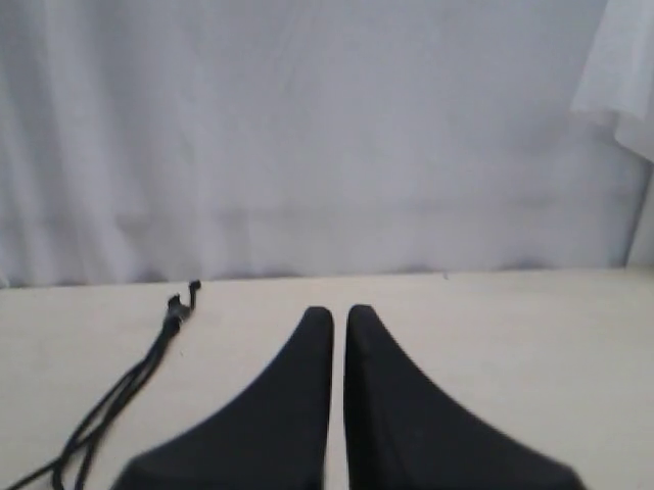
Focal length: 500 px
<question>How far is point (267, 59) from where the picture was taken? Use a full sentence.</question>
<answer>Seen from the camera, point (267, 59) lies at a depth of 668 mm.</answer>
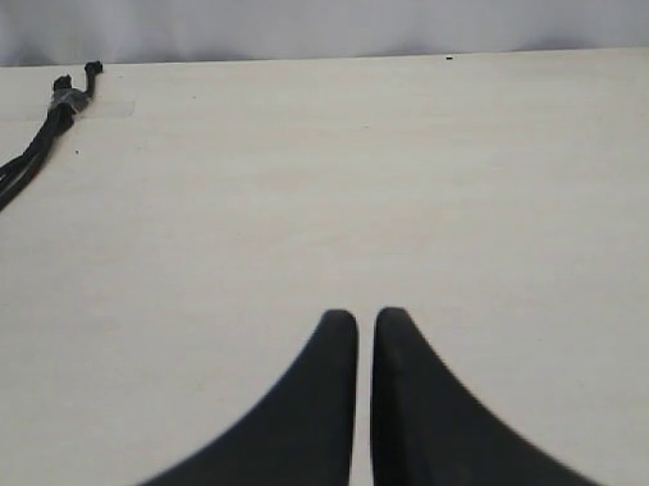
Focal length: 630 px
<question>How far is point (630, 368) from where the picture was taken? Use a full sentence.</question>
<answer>Seen from the camera, point (630, 368) lies at a depth of 339 mm.</answer>
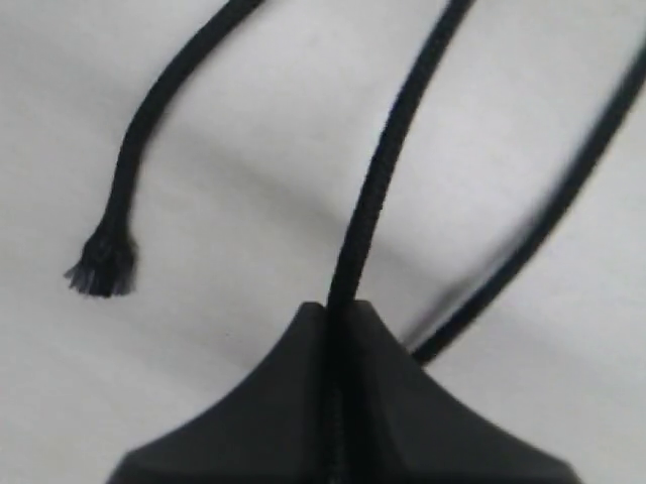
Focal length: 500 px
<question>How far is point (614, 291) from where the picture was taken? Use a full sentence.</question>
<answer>Seen from the camera, point (614, 291) lies at a depth of 192 mm.</answer>
